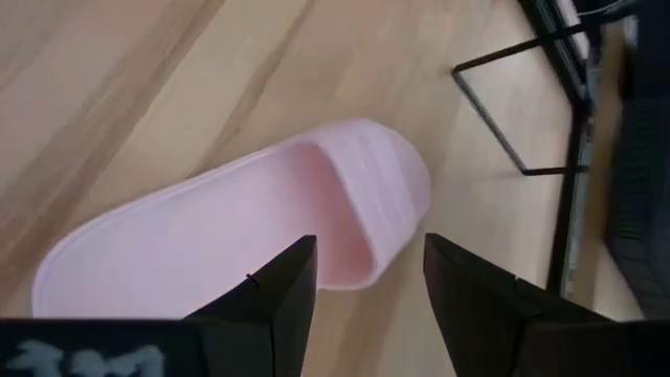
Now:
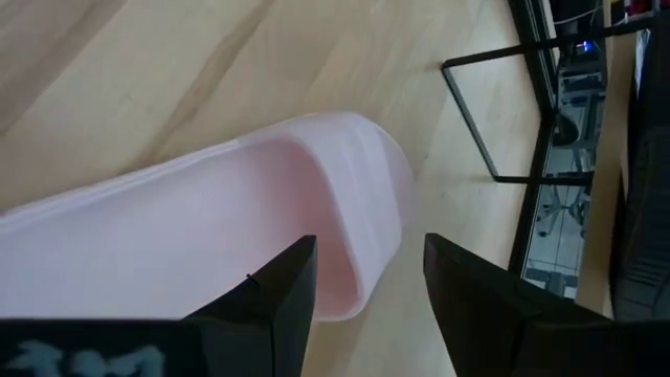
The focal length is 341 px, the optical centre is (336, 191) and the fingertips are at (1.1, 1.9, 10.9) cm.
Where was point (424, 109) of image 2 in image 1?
[439, 112]
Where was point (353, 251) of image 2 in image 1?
[369, 237]
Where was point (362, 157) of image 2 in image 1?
[374, 154]
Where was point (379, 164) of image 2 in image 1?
[391, 160]
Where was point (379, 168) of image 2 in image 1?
[391, 163]
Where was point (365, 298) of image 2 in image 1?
[378, 274]
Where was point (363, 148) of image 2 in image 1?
[374, 148]
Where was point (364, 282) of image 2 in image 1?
[379, 261]
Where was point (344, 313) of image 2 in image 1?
[361, 284]
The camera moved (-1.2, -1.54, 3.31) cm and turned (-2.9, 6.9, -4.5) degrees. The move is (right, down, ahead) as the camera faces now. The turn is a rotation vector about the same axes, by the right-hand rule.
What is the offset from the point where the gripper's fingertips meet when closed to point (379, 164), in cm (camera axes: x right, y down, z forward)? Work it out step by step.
Same point in image 1: (391, 160)
Lens distortion: small
Without the rotation = (391, 160) rotated by (2.9, -6.9, 4.5) degrees = (353, 146)
Shift in x = 353 - 379 = -26 px
Pixels from centre = 353 - 336 = 17 px
Depth = (focal length × move right - pixels from centre × move ahead) / shift = (341 × (-1.2) - 17 × 3.31) / (-26) = (-409.2 - 56.27) / (-26) = -465.47 / (-26) = 17.9 cm
Right of the camera = (x - centre x) × depth / focal length = (379 - 336) × 17.9 / 341 = 2.3 cm
Down from the camera = (y - centre y) × depth / focal length = (164 - 191) × 17.9 / 341 = -1.4 cm
Offset = (right, down, depth) - fingertips = (2.3, -1.4, 17.9) - (1.1, 1.9, 10.9) = (1.2, -3.3, 7.0) cm
Is that point where the fingertips would close? no
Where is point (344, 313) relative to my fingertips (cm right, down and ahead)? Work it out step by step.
Same point in image 1: (361, 284)
Lens distortion: small
Without the rotation = (361, 284) rotated by (2.9, -6.9, 4.5) degrees = (313, 266)
Shift in y = 266 - 313 = -47 px
Pixels from centre = 266 - 191 = 75 px
Depth = (focal length × move down - pixels from centre × move ahead) / shift = (341 × (-1.54) - 75 × 3.31) / (-47) = (-525.14 - 248.25) / (-47) = -773.39 / (-47) = 16.5 cm
Right of the camera = (x - centre x) × depth / focal length = (344 - 336) × 16.5 / 341 = 0.4 cm
Down from the camera = (y - centre y) × depth / focal length = (313 - 191) × 16.5 / 341 = 5.9 cm
Offset = (right, down, depth) - fingertips = (0.4, 5.9, 16.5) - (1.1, 1.9, 10.9) = (-0.7, 4.0, 5.6) cm
Is that point where the fingertips would close? no
